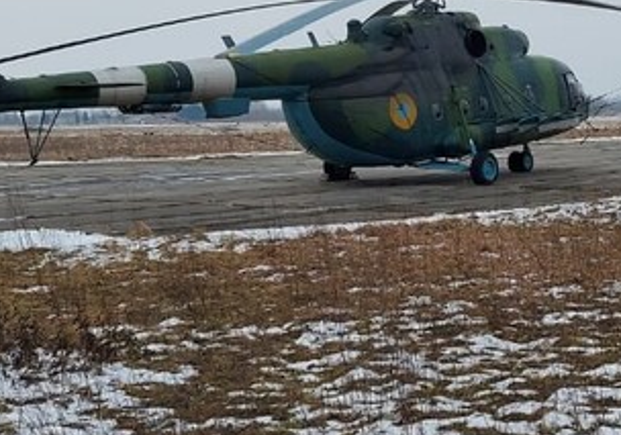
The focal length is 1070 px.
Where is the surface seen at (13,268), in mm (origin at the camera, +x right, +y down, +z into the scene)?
(-3383, 581, 12434)

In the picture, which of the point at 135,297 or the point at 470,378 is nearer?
the point at 470,378

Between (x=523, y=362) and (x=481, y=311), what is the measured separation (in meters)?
1.76

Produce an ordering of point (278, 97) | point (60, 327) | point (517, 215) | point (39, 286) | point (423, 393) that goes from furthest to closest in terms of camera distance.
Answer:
point (278, 97) → point (517, 215) → point (39, 286) → point (60, 327) → point (423, 393)

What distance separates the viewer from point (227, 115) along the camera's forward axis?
712 inches

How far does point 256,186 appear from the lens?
2308 cm

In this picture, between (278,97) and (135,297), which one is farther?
(278,97)

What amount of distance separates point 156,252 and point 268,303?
11.9 ft

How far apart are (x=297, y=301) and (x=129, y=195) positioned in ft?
40.6

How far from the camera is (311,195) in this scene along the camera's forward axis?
2038 centimetres

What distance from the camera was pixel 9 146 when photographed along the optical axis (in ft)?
186

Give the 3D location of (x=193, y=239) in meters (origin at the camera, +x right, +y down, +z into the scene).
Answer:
(-1.53, 0.29, 14.10)

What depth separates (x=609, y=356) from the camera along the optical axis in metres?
7.72

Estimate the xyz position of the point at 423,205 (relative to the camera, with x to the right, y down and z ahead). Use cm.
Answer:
(192, -21, 1803)

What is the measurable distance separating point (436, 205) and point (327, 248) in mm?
5385

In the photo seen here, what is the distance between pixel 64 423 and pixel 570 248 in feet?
24.7

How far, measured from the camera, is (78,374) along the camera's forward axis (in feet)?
25.9

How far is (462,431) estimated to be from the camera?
6201 mm

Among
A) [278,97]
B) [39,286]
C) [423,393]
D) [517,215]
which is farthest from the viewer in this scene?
[278,97]

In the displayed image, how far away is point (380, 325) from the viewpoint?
8.97m

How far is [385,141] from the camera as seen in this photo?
20.2 meters

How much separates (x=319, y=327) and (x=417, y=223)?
640cm

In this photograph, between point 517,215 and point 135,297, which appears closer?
point 135,297
